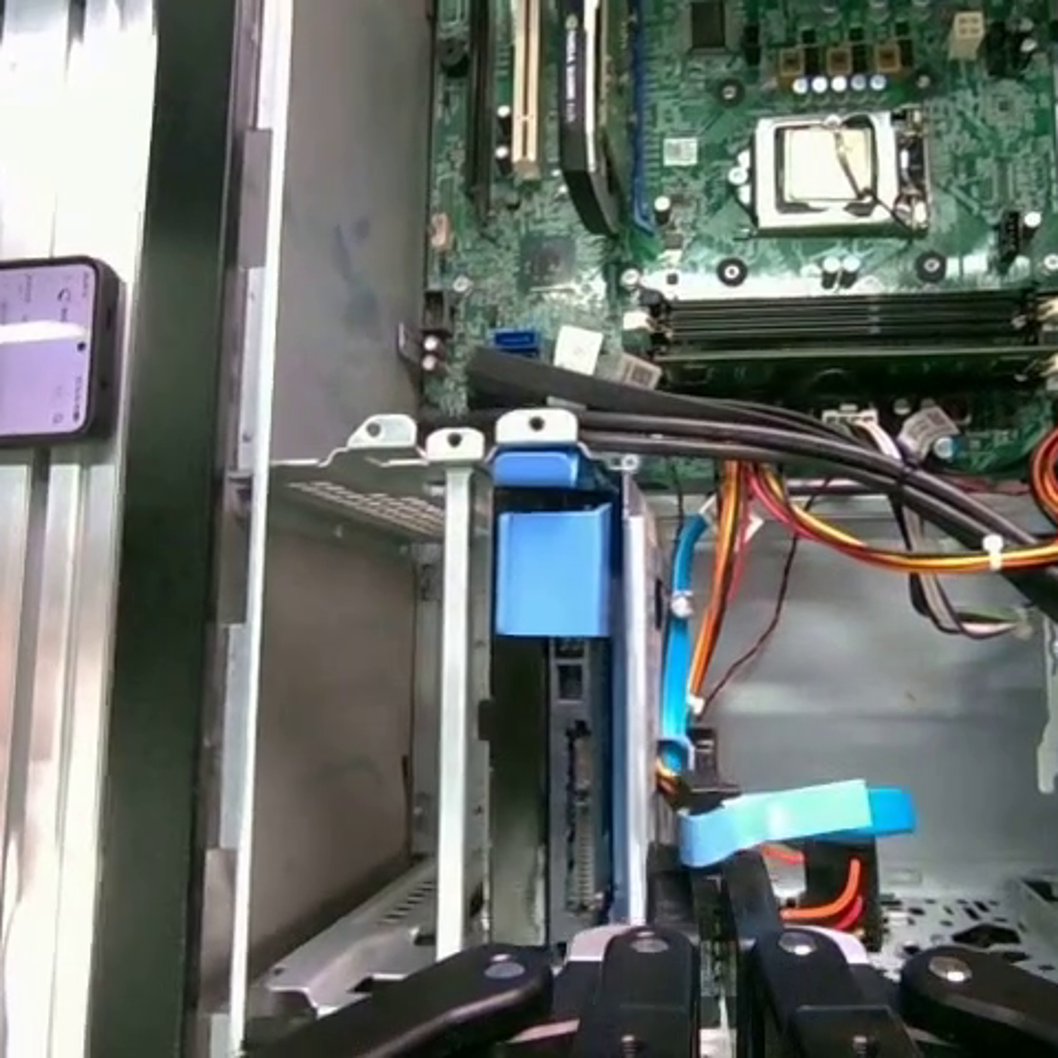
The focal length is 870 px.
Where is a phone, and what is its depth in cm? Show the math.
Location: (34, 325)
Opposite edges: (35, 261), (35, 446)
Span in pixels = 446 - 261 = 185 px
Actual span ≈ 7.9 cm
Depth = focal length × actual span / span in pixels = 870 × 7.9 / 185 = 37.2 cm
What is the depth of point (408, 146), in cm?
33.4
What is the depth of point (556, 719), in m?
0.18
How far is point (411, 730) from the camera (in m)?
0.33
